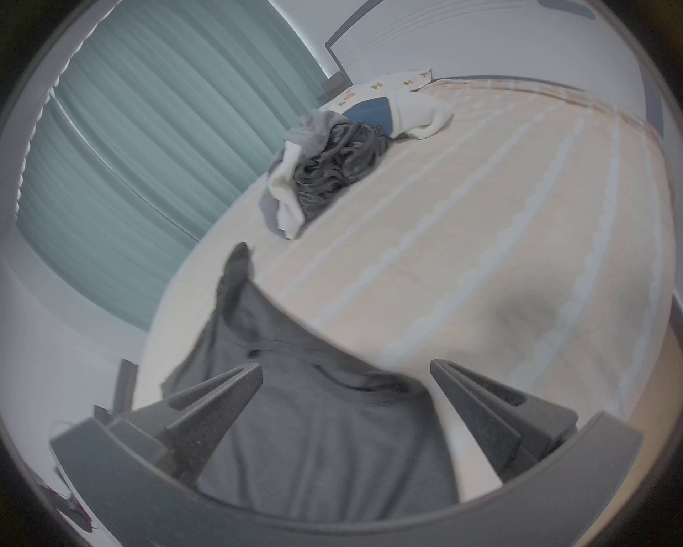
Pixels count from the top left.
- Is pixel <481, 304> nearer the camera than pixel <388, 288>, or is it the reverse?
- Pretty sure it's pixel <481, 304>.
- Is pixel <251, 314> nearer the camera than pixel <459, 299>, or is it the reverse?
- Pretty sure it's pixel <459, 299>.
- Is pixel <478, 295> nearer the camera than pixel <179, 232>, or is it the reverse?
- Pretty sure it's pixel <478, 295>.
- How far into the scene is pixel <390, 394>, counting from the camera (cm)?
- Pixel <390, 394> sits about 11.4cm away.
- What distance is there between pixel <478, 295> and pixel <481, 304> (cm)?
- Somewhere around 0.8cm.
